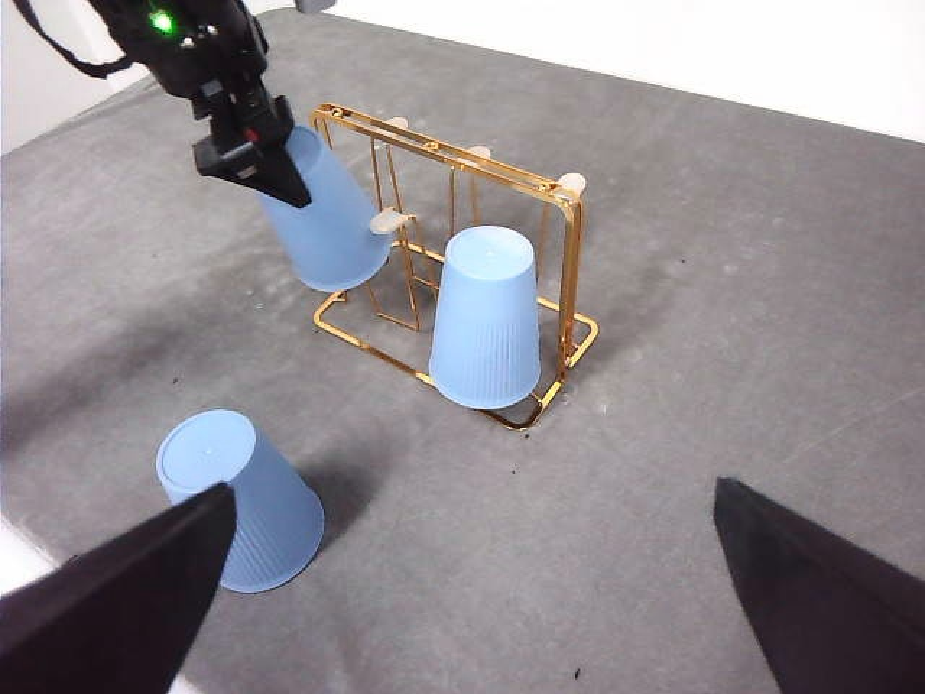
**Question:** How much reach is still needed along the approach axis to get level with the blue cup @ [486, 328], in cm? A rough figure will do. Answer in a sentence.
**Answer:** Along where the gripper points, the separation between its tips and the blue cup @ [486, 328] is 27 cm.

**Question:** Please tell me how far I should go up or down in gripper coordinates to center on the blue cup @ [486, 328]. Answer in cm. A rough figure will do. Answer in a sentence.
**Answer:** The TCP, moving up or down in the gripper frame to center on the blue cup @ [486, 328], needs to go 6 cm down.

